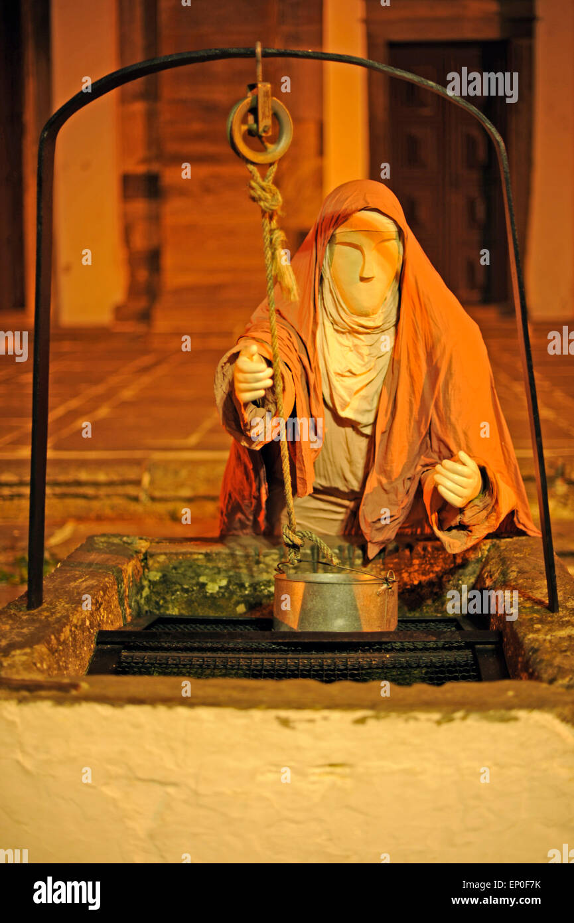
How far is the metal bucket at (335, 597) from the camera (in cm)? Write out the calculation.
Edge pixels: (273, 601), (398, 602)
Actual size ≈ 31.3 cm
Size in the image = √((398 − 273)² + (602 − 601)²) = 125 px
Focal length ≈ 930 px
Distance from the camera = focal length × actual size / size in the image = 930 × 31.3 / 125 = 232.9 cm
